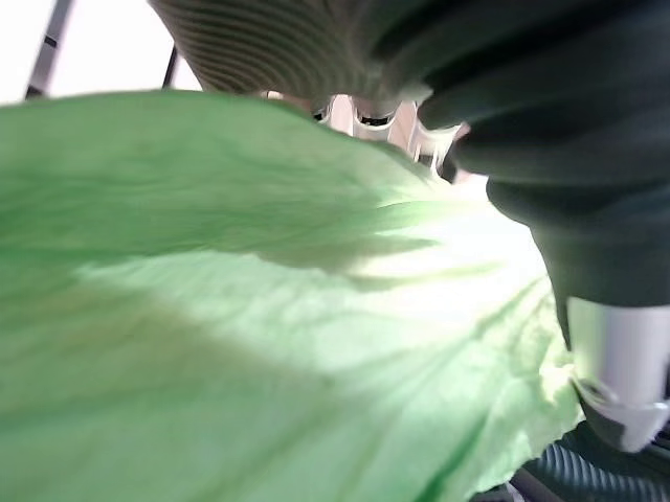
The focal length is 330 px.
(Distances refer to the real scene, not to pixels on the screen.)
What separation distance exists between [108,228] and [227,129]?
0.086m

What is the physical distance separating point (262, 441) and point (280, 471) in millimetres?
14

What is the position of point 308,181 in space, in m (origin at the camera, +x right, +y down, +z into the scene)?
(-0.014, -0.036, 0.133)

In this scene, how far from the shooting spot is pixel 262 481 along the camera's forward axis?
12.9cm

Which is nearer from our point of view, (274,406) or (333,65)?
(333,65)

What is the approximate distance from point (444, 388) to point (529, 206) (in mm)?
92

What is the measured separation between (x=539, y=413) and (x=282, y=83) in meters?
0.149

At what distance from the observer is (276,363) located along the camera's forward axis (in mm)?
137

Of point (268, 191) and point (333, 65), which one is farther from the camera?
point (268, 191)

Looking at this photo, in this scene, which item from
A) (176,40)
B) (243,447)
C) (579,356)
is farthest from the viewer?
(243,447)

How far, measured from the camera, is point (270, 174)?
0.131 meters

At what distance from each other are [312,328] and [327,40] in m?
0.108

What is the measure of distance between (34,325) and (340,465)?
0.458 ft

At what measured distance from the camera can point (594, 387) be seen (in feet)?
0.378

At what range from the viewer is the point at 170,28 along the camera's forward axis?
78 mm

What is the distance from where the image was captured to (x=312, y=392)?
0.140m

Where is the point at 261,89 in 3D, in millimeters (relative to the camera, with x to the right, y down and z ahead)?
(-19, -43, 79)

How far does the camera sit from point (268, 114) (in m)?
0.103

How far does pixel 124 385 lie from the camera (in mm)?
108

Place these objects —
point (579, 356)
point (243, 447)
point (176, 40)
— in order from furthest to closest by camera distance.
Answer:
point (243, 447), point (579, 356), point (176, 40)

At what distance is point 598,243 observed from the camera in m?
0.067

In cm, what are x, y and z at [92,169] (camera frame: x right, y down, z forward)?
(-10.9, -4.4, 14.4)

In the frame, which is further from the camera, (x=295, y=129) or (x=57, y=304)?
(x=57, y=304)
